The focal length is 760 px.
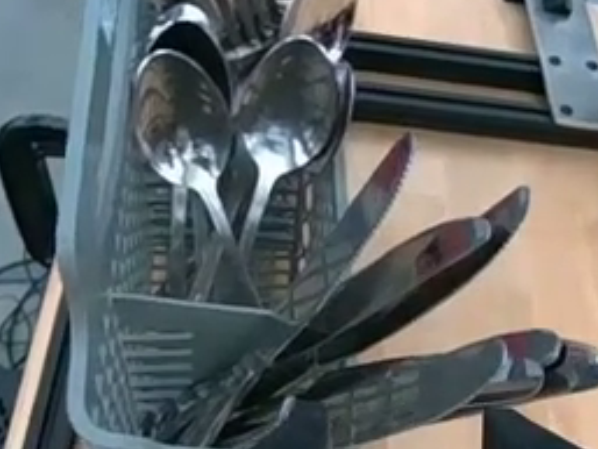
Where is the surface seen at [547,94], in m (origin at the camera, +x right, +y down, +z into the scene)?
(0.180, -0.093, 0.544)

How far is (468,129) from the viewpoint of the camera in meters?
0.537

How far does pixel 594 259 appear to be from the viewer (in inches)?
18.90

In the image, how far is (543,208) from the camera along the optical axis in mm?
504

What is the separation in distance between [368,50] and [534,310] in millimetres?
225

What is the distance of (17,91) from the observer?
171.7 centimetres

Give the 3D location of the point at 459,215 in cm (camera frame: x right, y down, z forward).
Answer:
(10.6, -0.6, 49.3)

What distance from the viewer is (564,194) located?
1.690ft

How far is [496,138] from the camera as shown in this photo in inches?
21.32

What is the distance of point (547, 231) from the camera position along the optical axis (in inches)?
19.36

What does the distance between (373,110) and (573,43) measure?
7.02 inches

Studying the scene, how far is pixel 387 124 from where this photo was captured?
0.538 metres

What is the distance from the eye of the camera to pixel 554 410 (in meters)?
0.408

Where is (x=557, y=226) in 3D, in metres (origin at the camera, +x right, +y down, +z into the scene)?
(0.172, 0.002, 0.494)
